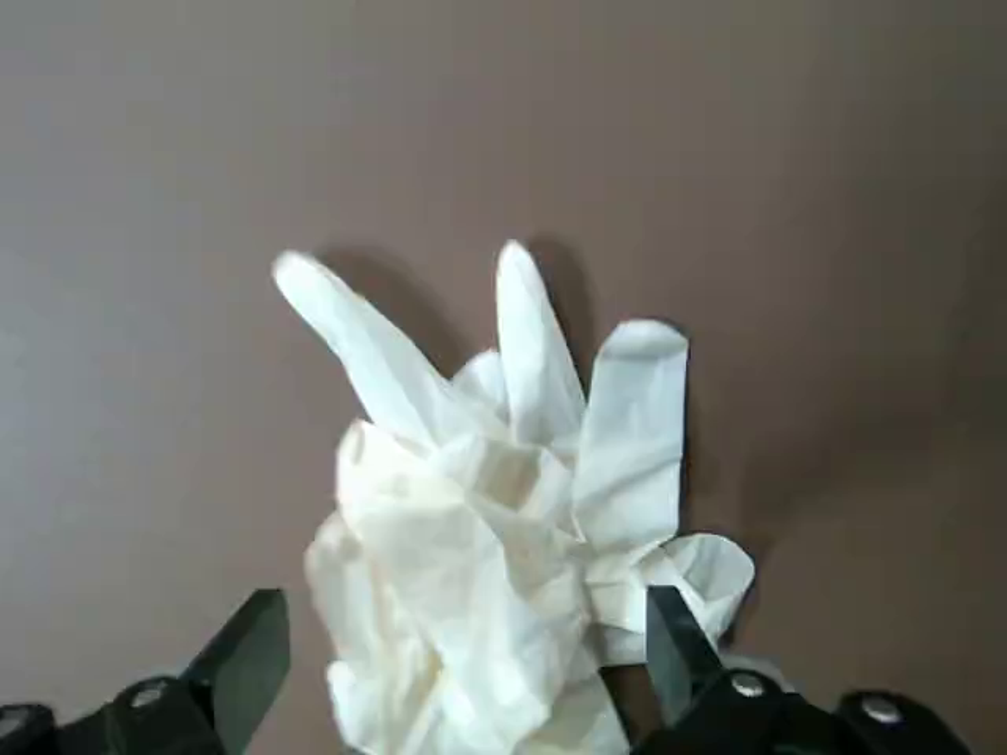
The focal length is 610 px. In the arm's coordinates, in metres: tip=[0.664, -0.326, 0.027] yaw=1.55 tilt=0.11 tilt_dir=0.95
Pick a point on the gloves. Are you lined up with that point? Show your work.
Gloves: at (488, 534)
Spot straight below the gripper: (472, 593)
Offset right in the image ≈ 0.005 m
Offset up in the image ≈ 0.016 m
Image right, in the arm's axes = (cos(yaw), sin(yaw)) = (cos(1.55), sin(1.55)) = (0.021, 1.000)
Image up, in the arm's axes = (-sin(yaw), cos(yaw)) = (-1.000, 0.021)
Move = offset right × image right + offset up × image up = 0.005 × (0.021, 1.000) + 0.016 × (-1.000, 0.021) = (-0.016, 0.005) m
Target = tip + move = (0.664, -0.326) + (-0.016, 0.005) = (0.648, -0.321) m
Distance to move = √((-0.016)² + 0.005²) = 0.017 m
Lined up (within 0.02 m)? 0.017 < 0.02, so yes
